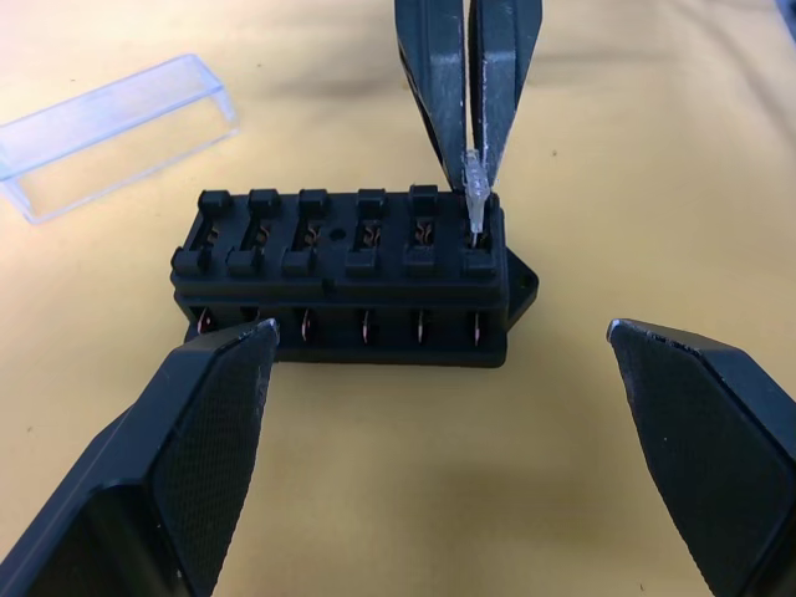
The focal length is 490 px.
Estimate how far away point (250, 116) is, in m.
0.22
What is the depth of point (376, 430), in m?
0.13
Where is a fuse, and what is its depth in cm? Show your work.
Location: (476, 200)
Edge pixels: (474, 150), (481, 232)
Apparent span = sqrt((481 - 474)**2 + (232 - 150)**2) = 82 px
Actual span ~ 2.0 cm
Depth = focal length * actual span / apparent span = 490 * 2.0 / 82 = 12.0 cm
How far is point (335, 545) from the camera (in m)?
0.11
